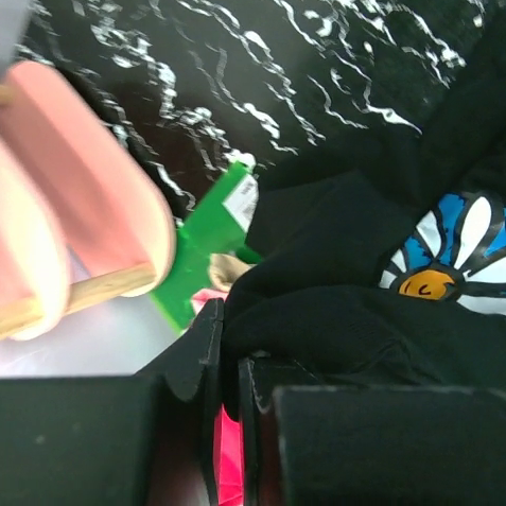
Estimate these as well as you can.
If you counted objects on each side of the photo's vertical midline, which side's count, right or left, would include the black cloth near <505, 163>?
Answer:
right
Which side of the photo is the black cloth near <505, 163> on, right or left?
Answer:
right
